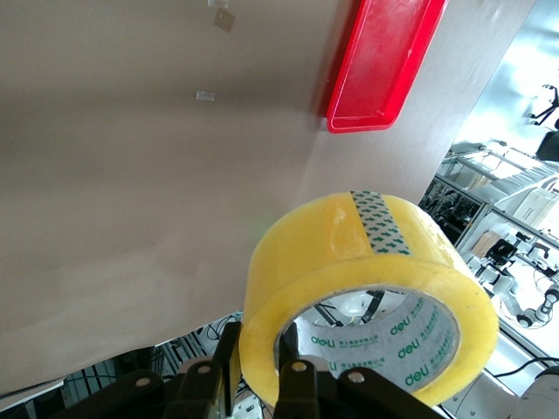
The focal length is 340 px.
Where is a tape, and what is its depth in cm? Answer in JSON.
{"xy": [430, 336], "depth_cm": 16.6}
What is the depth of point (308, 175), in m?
0.848
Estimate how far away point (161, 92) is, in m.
0.496
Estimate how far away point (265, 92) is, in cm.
61.6
